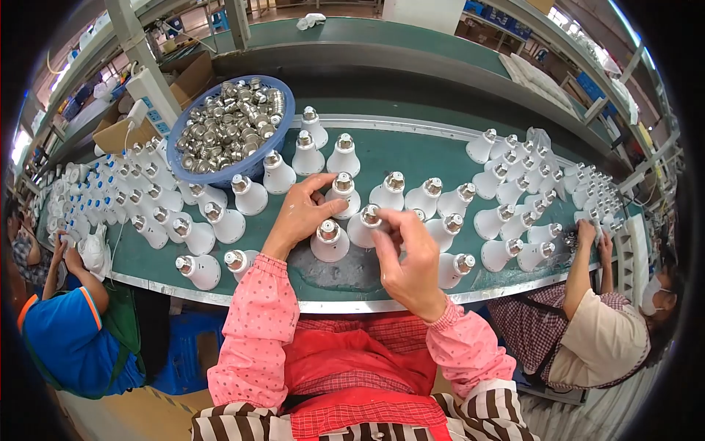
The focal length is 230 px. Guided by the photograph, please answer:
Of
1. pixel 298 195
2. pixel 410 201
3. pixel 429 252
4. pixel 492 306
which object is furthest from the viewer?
pixel 492 306

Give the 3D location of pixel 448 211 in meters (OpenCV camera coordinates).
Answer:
(0.188, -0.024, 0.394)

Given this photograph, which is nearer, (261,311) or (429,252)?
(429,252)

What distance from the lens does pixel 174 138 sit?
342 millimetres

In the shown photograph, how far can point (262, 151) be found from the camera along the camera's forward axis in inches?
13.20

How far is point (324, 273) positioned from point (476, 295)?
0.288m

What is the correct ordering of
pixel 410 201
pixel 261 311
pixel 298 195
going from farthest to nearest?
pixel 410 201, pixel 298 195, pixel 261 311

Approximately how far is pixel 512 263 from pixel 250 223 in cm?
54.2

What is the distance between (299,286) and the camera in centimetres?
35.8

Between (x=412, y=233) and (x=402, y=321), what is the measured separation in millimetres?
321

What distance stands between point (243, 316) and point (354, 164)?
324 mm

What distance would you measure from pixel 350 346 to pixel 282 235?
317 mm

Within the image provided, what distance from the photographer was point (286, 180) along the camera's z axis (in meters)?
0.403

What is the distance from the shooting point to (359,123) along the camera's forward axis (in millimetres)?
484

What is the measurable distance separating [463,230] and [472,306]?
598 mm

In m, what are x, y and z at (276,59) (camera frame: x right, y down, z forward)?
(-0.227, -0.526, 0.551)

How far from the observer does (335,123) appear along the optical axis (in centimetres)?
48.3

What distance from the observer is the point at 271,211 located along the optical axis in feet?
1.322

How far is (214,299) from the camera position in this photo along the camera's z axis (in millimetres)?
335

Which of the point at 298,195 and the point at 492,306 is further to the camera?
the point at 492,306

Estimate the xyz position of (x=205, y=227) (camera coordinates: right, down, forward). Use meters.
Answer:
(-0.267, 0.006, 0.362)

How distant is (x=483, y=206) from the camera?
0.426 metres
